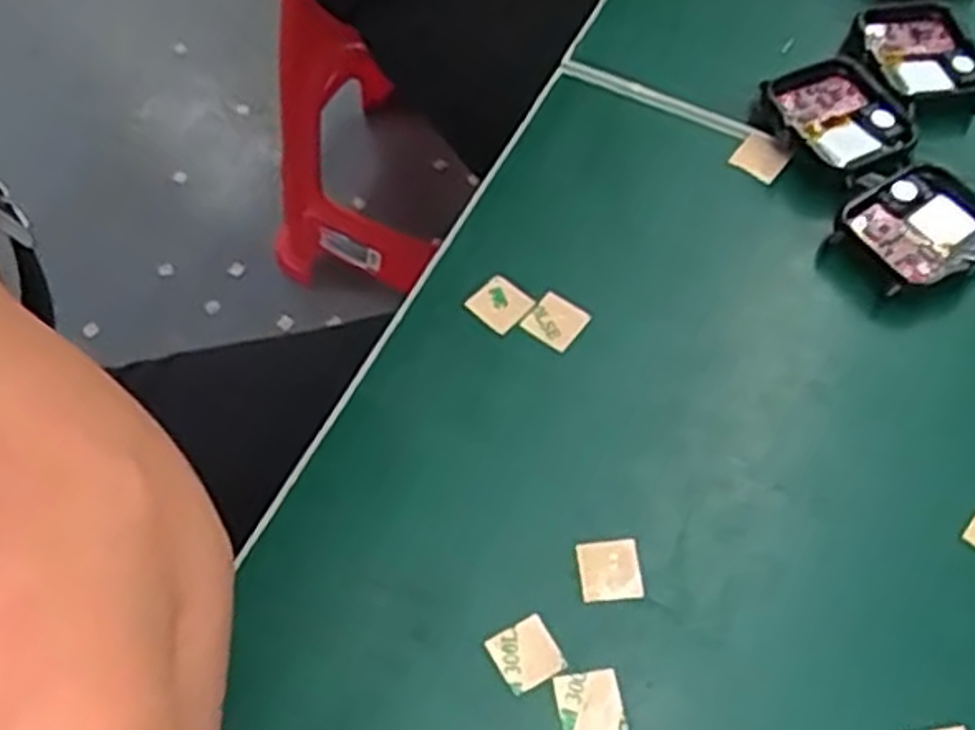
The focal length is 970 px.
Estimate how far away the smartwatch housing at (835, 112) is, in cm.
31.3
